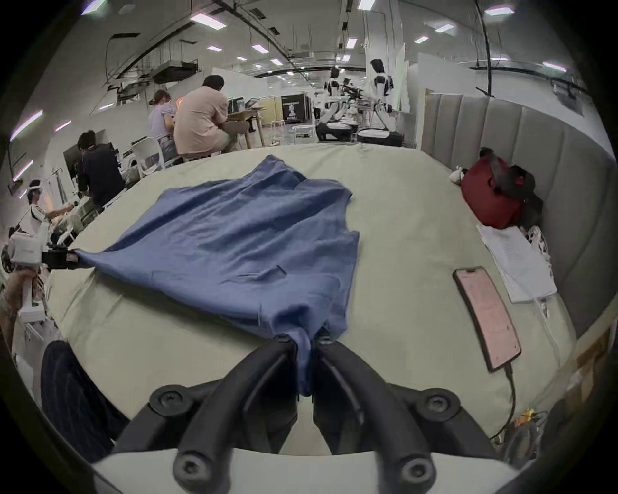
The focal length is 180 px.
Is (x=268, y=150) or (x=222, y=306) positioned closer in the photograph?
(x=222, y=306)

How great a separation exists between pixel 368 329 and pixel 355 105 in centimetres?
367.3

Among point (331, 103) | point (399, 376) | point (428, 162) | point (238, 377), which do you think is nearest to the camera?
point (238, 377)

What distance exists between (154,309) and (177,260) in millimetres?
95

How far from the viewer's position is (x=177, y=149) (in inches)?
45.07

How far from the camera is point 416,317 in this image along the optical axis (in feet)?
0.61

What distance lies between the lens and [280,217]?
1.073 ft

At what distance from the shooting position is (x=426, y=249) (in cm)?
26.6

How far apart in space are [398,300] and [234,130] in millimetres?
1818

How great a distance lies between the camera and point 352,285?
0.752 feet

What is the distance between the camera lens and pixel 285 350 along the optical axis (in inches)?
3.18

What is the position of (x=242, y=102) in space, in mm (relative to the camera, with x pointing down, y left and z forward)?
(-1475, 674, 1406)

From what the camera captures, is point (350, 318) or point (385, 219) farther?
point (385, 219)

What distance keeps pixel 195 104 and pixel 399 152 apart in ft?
4.90

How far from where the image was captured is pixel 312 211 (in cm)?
34.7

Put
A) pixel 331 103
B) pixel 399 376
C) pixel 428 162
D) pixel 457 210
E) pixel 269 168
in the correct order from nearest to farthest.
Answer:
pixel 399 376 < pixel 457 210 < pixel 269 168 < pixel 428 162 < pixel 331 103

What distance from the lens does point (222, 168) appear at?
2.212 ft

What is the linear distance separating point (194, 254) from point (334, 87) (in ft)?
11.84

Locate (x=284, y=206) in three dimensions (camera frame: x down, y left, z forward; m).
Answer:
(-0.077, 0.045, 0.339)

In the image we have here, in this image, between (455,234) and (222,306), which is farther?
(455,234)

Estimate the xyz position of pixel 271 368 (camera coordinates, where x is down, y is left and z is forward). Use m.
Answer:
(0.053, 0.016, 0.068)

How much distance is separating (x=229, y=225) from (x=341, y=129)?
3.47 meters

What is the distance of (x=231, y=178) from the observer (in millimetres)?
557
